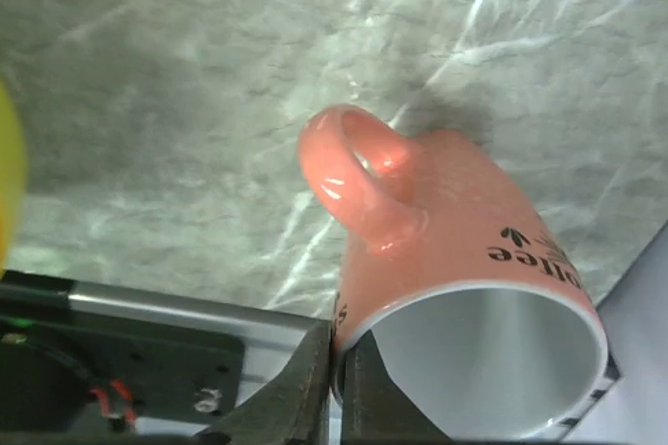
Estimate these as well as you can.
Does a rightward nudge carry the mug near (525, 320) toward the centre or away from the centre of the image? Return JSON.
Answer:
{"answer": "away from the centre"}
Which side of the mug would you tap to send it away from the middle of the picture, right or left? Return JSON.
Answer:
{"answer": "left"}
